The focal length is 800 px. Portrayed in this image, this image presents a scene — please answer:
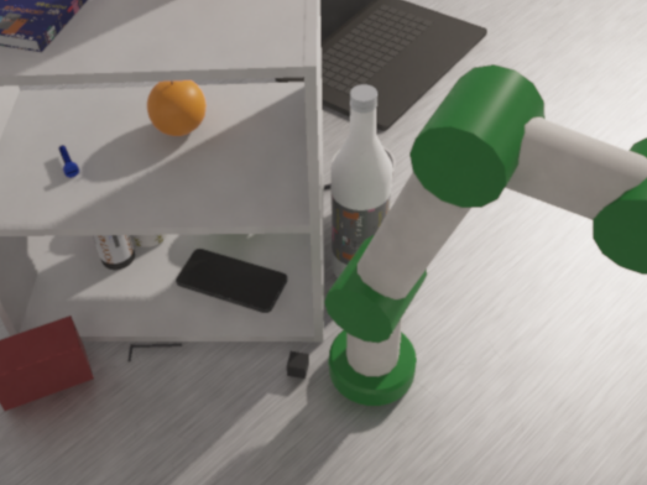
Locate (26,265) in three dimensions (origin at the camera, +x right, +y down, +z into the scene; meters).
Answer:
(-0.414, 0.032, 1.080)

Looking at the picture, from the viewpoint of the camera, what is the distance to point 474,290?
1.106 m

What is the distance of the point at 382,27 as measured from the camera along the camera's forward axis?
1511 mm

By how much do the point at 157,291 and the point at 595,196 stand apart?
632 mm

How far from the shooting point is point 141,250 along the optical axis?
3.767 ft

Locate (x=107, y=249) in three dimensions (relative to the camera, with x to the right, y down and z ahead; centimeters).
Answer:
(-30.2, 0.9, 109.0)

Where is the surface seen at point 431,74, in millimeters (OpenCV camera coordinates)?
(185, -290, 1412)

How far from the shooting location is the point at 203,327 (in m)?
1.054

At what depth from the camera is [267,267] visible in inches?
44.20

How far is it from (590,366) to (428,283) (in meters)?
0.230

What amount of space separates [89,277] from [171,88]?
1.067 feet

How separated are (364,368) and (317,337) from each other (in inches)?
3.96

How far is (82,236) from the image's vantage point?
3.833ft

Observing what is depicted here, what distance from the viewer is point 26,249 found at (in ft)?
3.546

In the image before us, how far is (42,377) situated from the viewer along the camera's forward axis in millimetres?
968

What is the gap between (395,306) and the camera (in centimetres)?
85.4

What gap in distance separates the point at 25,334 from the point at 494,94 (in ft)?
2.115
